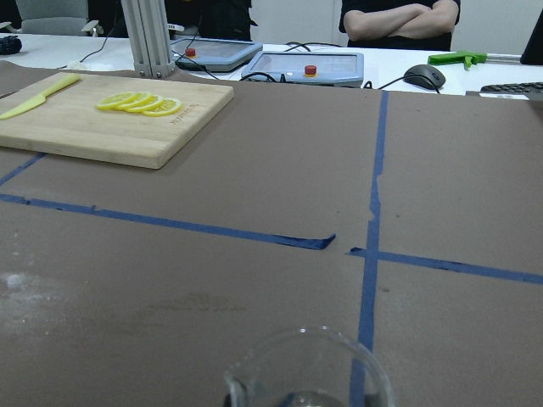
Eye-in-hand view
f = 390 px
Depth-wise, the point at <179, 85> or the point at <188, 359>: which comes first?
point at <188, 359>

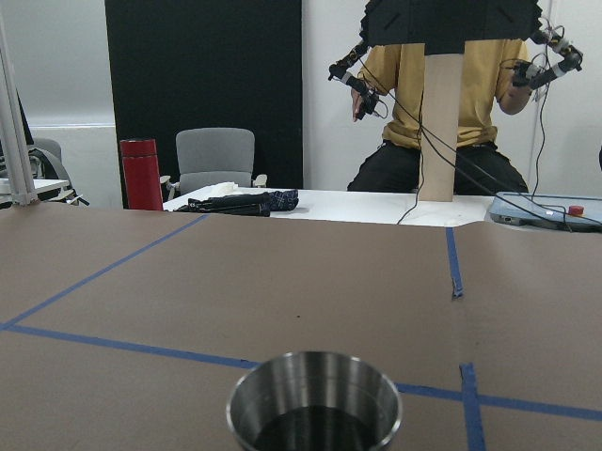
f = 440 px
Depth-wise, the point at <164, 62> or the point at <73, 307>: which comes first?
point at <73, 307>

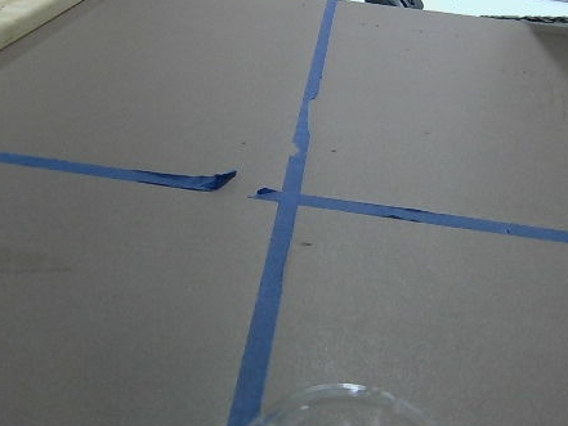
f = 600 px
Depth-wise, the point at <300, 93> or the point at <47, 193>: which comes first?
point at <47, 193>

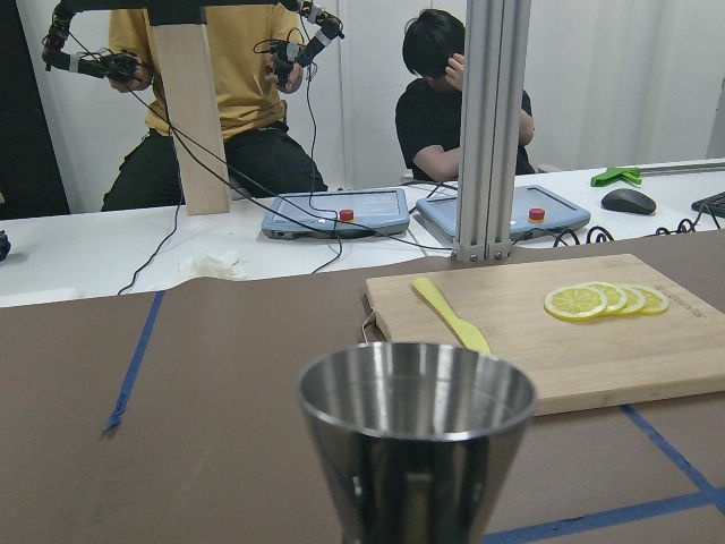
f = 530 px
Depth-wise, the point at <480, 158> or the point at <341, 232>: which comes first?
point at <480, 158>

